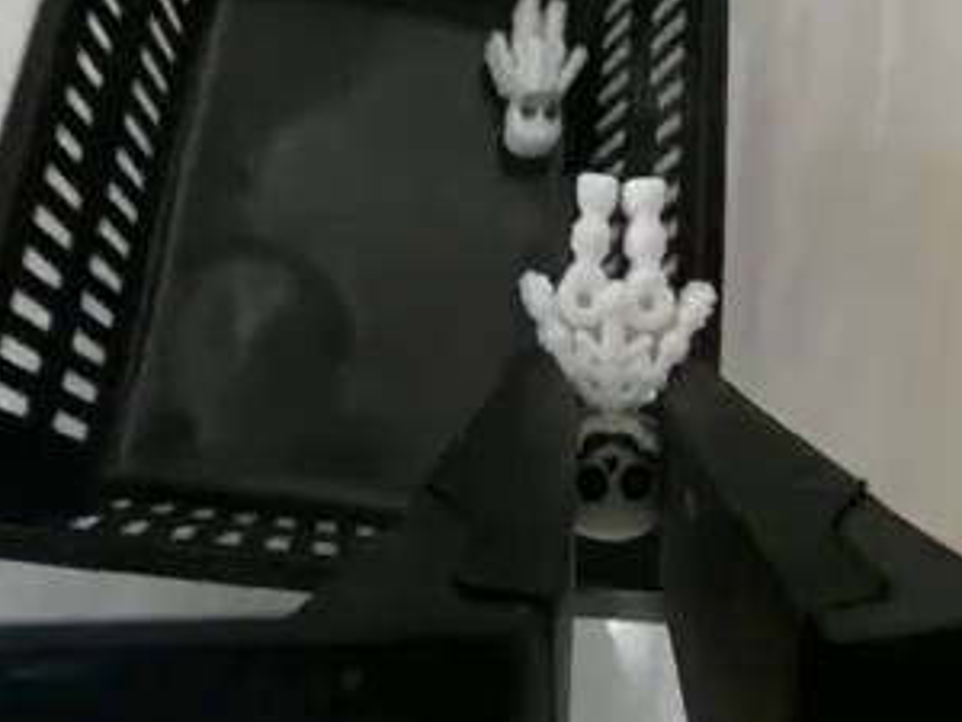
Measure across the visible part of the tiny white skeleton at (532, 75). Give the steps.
Physical size ≈ 1.8 cm
Edges: (492, 75), (575, 75)
Size in pixels = 575 - 492 = 83 px
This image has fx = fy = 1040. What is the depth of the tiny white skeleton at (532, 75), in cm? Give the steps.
Depth = focal length × physical size / size in pixels = 1040 × 1.8 / 83 = 22.6 cm
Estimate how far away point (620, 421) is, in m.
0.105
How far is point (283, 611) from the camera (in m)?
0.189
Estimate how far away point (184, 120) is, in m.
0.211
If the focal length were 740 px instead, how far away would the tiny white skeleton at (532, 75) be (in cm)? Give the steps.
Depth = focal length × physical size / size in pixels = 740 × 1.8 / 83 = 16.0 cm
